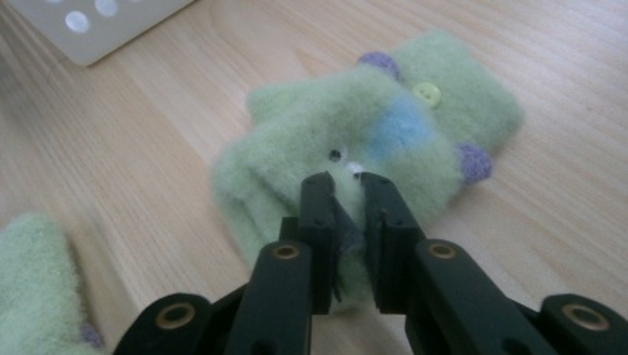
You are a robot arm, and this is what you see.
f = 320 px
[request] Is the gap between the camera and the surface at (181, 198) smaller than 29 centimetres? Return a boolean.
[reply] True
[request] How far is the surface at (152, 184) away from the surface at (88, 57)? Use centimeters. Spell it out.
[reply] Eight centimetres.
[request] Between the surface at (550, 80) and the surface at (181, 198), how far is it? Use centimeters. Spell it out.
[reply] Seventeen centimetres.
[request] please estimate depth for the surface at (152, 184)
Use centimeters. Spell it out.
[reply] Thirteen centimetres.
